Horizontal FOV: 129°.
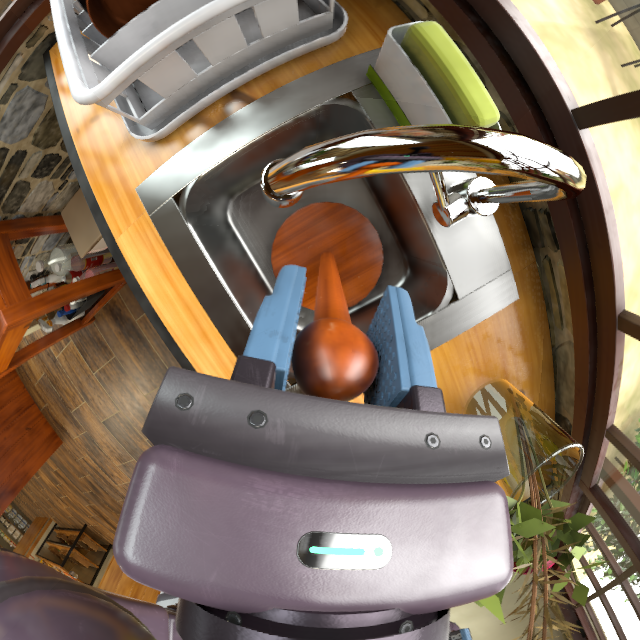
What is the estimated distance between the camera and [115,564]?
46.98 inches

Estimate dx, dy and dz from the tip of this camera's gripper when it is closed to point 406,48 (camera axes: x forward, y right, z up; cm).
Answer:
(2.7, 6.6, 22.8)

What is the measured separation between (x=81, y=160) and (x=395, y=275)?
0.514 meters

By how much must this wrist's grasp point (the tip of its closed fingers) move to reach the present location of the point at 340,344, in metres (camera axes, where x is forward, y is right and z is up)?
(-0.033, -0.001, -0.014)

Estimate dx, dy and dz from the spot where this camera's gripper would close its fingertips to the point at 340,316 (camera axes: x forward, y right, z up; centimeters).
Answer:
(0.2, 0.1, -0.4)

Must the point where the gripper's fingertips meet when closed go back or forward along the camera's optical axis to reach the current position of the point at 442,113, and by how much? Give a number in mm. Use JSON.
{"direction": "forward", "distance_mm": 46}

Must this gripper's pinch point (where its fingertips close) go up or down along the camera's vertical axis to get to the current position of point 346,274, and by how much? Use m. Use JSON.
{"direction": "up", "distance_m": 0.061}

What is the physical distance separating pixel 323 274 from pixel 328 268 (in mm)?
24

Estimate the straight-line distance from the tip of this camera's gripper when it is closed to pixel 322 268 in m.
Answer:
0.146

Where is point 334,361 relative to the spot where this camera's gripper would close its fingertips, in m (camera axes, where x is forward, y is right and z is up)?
(-0.036, -0.004, -0.019)

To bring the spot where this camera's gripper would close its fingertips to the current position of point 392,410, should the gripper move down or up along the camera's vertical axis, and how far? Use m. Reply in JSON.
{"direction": "down", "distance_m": 0.029}

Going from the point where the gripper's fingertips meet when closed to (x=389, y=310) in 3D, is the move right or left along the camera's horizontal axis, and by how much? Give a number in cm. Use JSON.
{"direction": "right", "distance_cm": 1.9}

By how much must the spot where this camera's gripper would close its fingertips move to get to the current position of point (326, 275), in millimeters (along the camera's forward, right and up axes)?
(96, -3, 30)

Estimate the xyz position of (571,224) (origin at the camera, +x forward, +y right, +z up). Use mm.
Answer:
(206, 266, 101)

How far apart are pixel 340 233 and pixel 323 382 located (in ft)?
1.083

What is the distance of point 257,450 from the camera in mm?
55

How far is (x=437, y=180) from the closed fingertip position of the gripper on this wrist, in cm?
17.5

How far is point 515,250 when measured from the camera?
305 mm

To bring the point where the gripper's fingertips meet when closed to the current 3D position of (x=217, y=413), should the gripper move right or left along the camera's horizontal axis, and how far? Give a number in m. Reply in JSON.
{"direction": "left", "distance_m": 0.032}

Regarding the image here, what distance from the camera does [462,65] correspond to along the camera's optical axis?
0.458 ft
